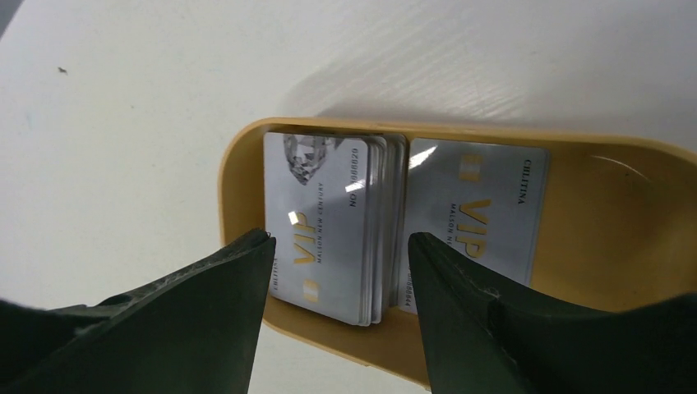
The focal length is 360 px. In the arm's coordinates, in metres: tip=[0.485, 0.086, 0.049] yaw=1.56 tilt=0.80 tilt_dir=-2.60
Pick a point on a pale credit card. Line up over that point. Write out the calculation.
Pale credit card: at (475, 182)
Going straight down, the gripper lands at: (347, 234)
Gap right in the picture ~ 0.049 m
Gap up in the picture ~ 0.025 m
Picture right, in the arm's axes = (cos(yaw), sin(yaw)) = (cos(1.56), sin(1.56)) = (0.011, 1.000)
Picture up, in the arm's axes = (-sin(yaw), cos(yaw)) = (-1.000, 0.011)
Move = gap right * picture right + gap up * picture up = 0.049 * (0.011, 1.000) + 0.025 * (-1.000, 0.011) = (-0.024, 0.049) m
Target = tip + move = (0.485, 0.086) + (-0.024, 0.049) = (0.461, 0.135) m
Distance to move = sqrt((-0.024)**2 + 0.049**2) = 0.055 m
Lined up to begin with (within 0.02 m)? 0.055 >= 0.02, so no
